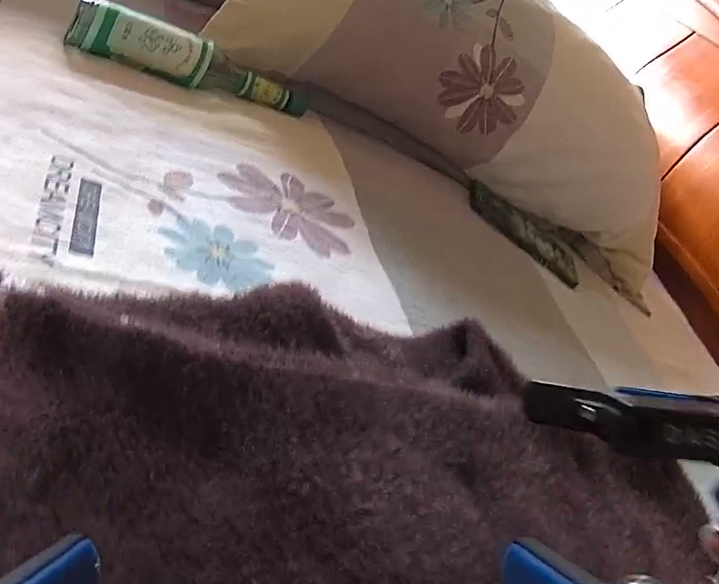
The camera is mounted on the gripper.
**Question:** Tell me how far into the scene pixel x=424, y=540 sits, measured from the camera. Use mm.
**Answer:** 254 mm.

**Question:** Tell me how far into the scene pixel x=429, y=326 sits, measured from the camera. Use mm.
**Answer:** 490 mm.

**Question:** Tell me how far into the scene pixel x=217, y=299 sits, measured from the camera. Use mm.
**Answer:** 346 mm.

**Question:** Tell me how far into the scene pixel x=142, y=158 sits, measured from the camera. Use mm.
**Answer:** 458 mm.

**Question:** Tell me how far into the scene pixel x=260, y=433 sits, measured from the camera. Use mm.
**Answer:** 257 mm.

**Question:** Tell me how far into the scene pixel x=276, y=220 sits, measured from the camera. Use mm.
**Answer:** 490 mm.

